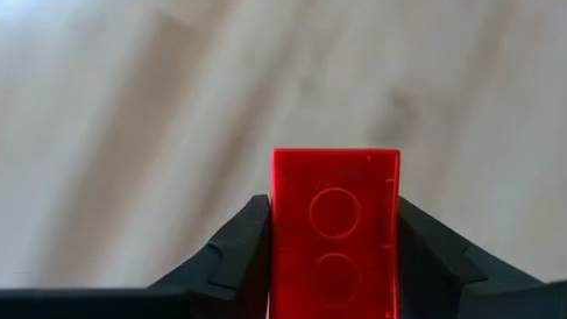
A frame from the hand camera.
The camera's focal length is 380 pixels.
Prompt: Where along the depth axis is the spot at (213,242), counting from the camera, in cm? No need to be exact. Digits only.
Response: 8

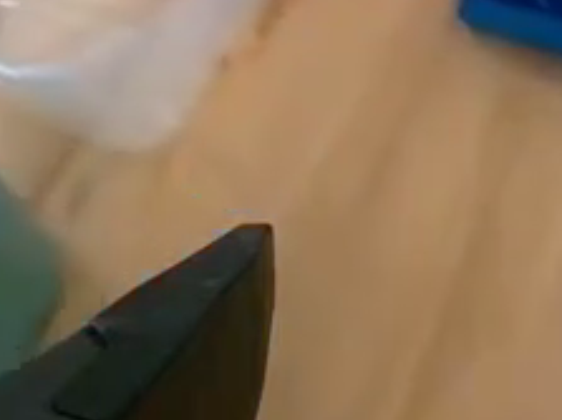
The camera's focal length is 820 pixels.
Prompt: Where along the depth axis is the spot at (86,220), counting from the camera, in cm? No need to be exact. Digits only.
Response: 31

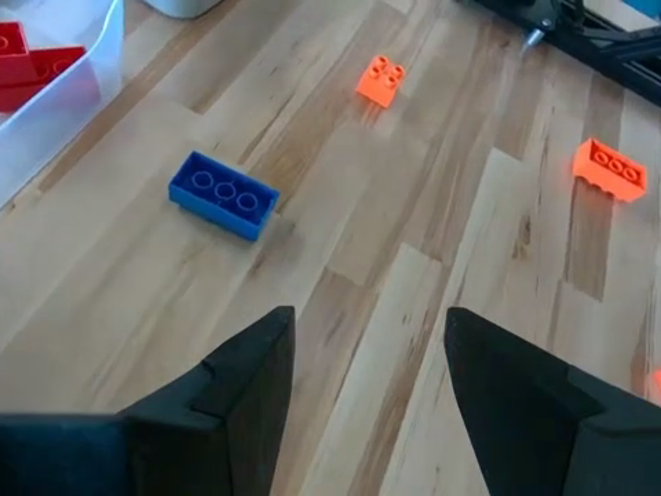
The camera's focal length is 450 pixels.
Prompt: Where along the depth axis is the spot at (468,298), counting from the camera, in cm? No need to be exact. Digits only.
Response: 33

